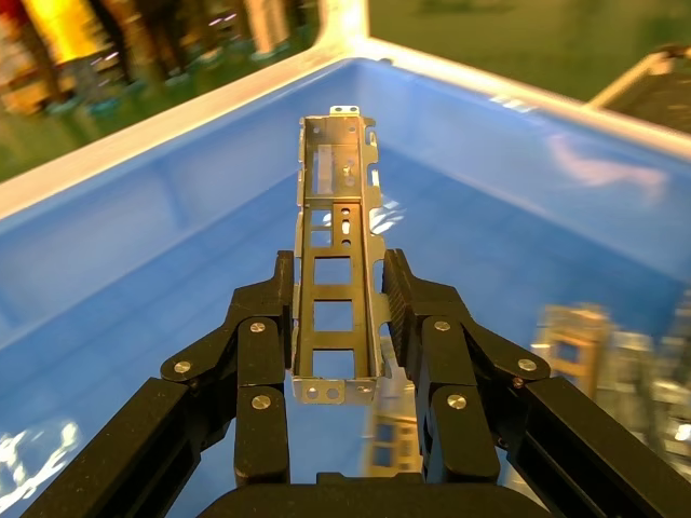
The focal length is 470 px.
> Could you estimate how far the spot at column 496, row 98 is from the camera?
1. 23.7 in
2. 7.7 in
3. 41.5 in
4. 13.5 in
4.
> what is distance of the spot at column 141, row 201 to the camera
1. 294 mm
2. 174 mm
1.
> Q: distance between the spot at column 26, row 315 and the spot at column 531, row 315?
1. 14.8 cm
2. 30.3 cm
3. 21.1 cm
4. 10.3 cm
2.
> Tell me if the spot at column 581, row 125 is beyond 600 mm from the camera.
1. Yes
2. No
2.
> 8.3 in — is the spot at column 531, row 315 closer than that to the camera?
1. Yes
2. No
2.
